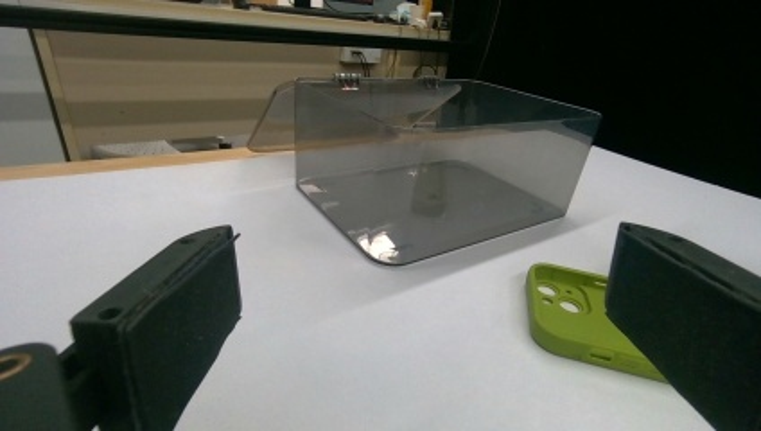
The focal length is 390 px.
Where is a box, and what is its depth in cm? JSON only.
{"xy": [449, 171], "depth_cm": 25.5}
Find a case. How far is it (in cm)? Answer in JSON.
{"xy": [577, 311], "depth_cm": 24.6}
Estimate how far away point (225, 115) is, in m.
1.42
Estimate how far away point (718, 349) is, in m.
0.07
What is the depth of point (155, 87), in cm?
125.0
